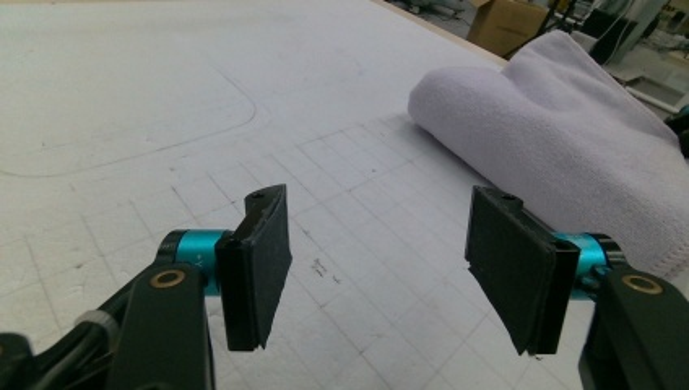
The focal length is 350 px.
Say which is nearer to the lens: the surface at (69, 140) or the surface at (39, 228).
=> The surface at (39, 228)
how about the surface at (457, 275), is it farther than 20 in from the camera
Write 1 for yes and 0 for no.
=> 0
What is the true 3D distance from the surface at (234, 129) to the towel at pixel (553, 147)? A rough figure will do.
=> 8 in
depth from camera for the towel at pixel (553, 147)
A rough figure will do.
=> 8 in
